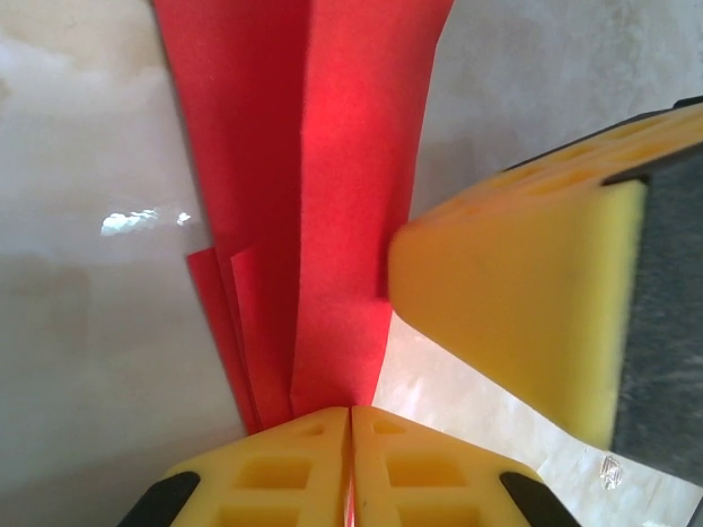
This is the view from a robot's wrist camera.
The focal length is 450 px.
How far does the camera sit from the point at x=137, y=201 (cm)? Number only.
6.6
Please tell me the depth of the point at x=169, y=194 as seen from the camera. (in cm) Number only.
6.9
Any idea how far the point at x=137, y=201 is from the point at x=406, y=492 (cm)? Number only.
5.7
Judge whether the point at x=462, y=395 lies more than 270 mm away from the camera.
nope
